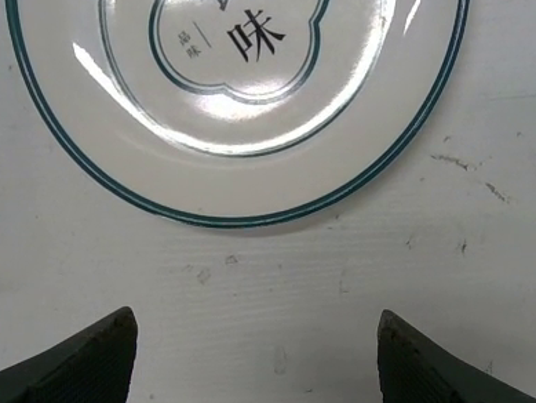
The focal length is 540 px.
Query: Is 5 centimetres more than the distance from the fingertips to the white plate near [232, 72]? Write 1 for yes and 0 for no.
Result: 0
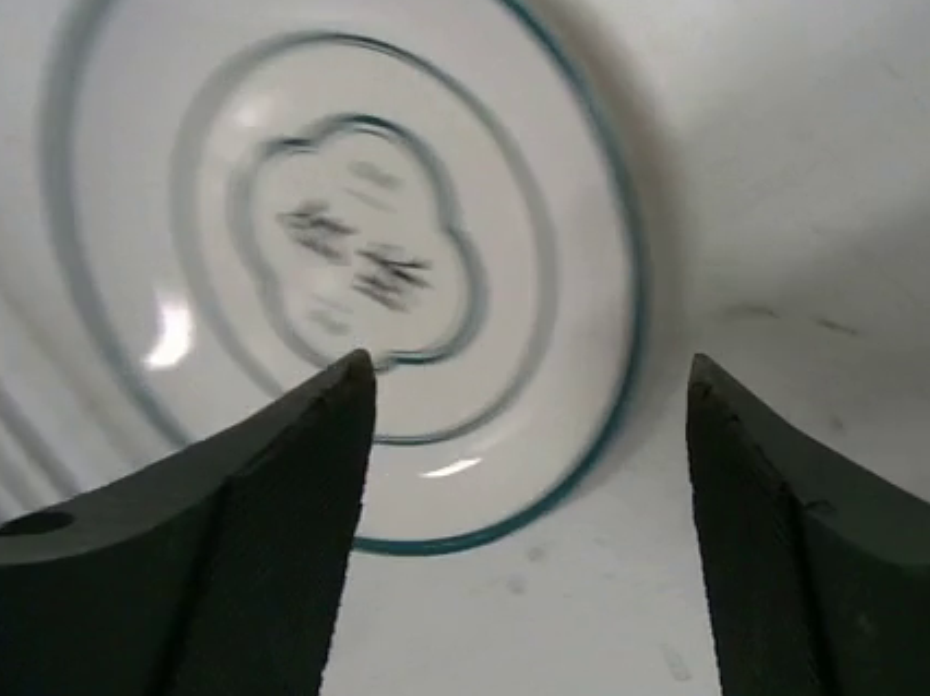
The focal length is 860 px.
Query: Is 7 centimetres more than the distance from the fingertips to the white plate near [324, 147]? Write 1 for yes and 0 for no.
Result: 0
